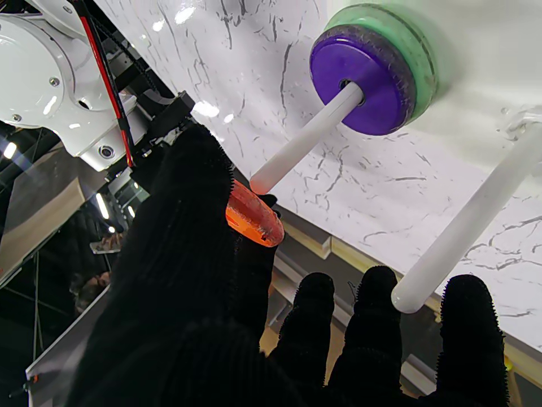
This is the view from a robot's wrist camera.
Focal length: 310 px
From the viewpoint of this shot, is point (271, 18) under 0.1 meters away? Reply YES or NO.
NO
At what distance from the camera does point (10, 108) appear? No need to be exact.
Somewhere near 0.26 meters.
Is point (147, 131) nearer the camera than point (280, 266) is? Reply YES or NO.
YES
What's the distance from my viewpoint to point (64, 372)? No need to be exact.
I'd estimate 1.21 meters.
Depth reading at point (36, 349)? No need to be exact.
Around 3.30 meters.
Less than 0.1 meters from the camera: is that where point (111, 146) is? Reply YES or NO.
NO
